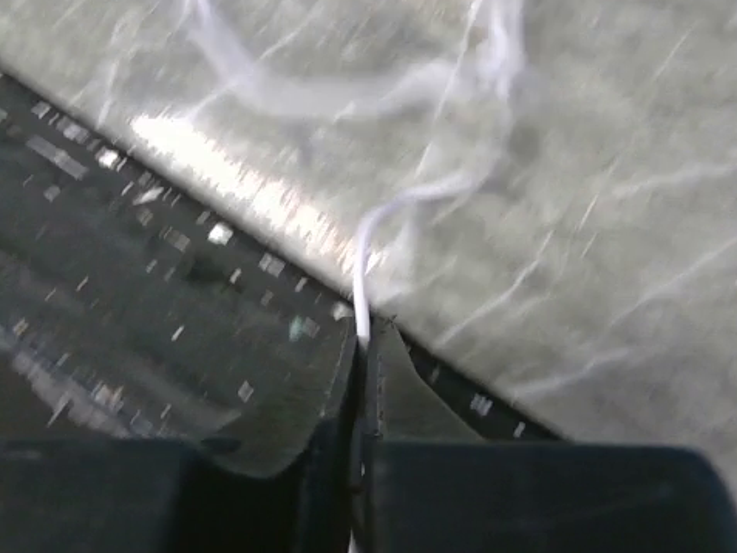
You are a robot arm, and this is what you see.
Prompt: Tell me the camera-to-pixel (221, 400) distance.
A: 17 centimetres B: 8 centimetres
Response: A: 17 centimetres

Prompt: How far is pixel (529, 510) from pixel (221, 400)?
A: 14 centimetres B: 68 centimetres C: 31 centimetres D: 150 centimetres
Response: A: 14 centimetres

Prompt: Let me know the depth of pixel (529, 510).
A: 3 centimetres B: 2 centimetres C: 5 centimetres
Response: A: 3 centimetres

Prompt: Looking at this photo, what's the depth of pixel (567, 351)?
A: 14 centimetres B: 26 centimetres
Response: A: 14 centimetres

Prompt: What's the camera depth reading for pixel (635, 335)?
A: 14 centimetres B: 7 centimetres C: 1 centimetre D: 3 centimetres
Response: A: 14 centimetres

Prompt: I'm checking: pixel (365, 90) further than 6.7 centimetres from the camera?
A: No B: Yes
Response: B: Yes

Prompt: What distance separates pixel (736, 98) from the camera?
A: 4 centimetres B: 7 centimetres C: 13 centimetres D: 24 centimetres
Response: C: 13 centimetres

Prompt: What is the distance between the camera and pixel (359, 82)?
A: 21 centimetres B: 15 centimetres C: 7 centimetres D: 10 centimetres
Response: B: 15 centimetres

